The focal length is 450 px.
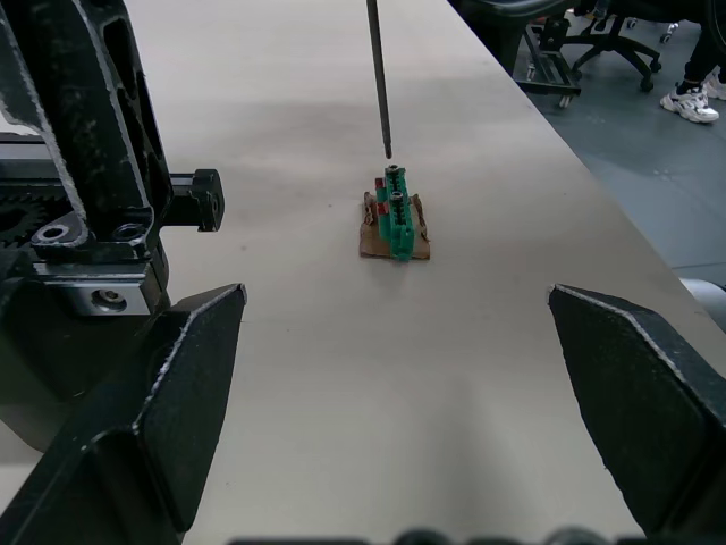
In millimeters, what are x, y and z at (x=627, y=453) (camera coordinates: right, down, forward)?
(44, 31, 73)

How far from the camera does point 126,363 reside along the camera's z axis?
0.064 m

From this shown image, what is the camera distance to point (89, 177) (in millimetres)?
75

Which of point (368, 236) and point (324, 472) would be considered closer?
point (324, 472)

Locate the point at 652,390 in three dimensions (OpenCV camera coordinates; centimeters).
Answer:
(4.4, 1.8, 6.6)

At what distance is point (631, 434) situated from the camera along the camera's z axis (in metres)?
0.072

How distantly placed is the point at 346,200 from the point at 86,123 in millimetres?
137

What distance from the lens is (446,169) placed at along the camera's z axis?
22.3 cm

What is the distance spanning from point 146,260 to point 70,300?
1.5cm

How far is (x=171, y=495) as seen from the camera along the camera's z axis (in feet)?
0.204

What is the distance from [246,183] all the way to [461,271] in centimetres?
10.7

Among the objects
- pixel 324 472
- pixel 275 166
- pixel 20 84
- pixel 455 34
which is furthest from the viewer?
pixel 455 34

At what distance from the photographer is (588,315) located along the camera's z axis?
0.275ft

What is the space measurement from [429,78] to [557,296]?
25.2 cm

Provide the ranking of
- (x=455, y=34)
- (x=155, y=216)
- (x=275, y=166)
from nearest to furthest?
(x=155, y=216)
(x=275, y=166)
(x=455, y=34)

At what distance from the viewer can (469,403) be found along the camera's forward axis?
0.428ft

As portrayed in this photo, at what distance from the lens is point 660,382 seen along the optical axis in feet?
0.212

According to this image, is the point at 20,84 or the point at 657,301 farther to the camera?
the point at 657,301

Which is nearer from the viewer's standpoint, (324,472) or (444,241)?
(324,472)

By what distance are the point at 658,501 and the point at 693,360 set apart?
0.022m

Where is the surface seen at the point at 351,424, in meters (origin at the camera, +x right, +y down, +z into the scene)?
(-0.003, 0.043, 0.124)

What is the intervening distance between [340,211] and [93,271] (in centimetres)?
12.6

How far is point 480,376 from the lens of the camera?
0.451ft
